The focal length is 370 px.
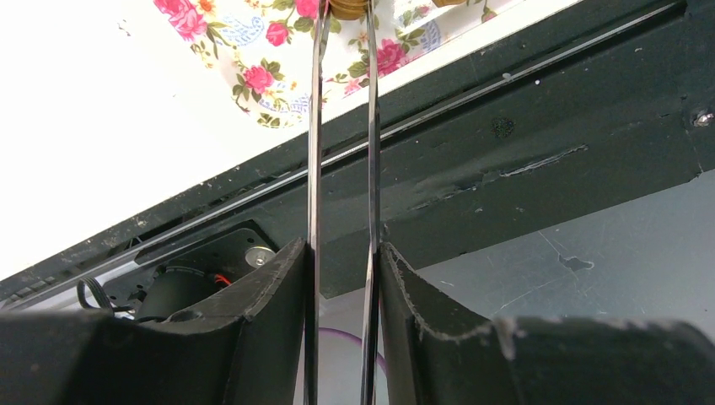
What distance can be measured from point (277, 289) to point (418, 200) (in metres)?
0.216

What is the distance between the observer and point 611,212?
29.9 centimetres

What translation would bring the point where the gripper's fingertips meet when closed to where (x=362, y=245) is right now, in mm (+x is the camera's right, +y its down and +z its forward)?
(12, 18, 178)

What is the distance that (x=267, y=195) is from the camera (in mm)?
303

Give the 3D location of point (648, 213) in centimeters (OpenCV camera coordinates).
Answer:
(24.2, 0.5, 29.7)

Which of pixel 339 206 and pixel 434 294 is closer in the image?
pixel 434 294

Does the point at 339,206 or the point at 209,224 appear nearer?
the point at 339,206

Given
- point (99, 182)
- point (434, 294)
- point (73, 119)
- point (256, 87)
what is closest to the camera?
point (434, 294)

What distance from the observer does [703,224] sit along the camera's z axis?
0.994ft

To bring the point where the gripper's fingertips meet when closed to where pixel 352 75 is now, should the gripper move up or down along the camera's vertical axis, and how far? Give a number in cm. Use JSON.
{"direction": "up", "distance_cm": 9.7}

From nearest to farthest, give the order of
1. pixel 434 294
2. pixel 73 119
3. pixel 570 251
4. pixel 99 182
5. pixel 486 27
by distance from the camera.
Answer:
pixel 434 294, pixel 486 27, pixel 73 119, pixel 99 182, pixel 570 251

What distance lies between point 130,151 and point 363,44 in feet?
0.626

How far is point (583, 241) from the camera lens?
32.0cm

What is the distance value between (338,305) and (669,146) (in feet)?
1.018

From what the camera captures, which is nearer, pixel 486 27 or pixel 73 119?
pixel 486 27

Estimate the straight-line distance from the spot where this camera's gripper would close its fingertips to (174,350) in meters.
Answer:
0.106

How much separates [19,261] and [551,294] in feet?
1.746

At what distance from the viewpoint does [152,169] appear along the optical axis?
282 mm

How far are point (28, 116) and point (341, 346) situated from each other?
35.7cm

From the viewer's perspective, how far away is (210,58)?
213mm

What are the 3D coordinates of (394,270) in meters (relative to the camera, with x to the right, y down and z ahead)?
(0.011, 0.018, 0.106)

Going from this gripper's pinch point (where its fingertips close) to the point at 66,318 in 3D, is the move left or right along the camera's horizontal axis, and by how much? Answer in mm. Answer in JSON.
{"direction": "left", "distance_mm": 22}

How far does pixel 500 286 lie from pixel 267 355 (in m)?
0.329

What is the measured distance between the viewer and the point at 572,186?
0.281 meters

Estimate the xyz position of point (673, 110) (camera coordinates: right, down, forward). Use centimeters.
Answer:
(21.1, -6.4, 24.0)

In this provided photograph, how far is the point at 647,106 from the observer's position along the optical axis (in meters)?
0.239

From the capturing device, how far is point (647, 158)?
0.262m
